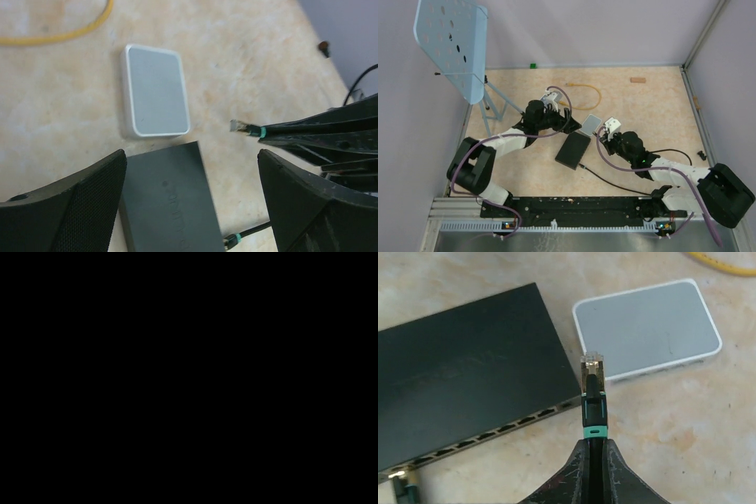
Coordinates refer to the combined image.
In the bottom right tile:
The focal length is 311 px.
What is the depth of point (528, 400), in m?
0.209
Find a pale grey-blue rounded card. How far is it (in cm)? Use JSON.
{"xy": [647, 326], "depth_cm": 23.5}
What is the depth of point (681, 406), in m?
0.240
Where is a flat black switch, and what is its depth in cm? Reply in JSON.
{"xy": [439, 366], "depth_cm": 21.3}
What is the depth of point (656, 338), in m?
0.232
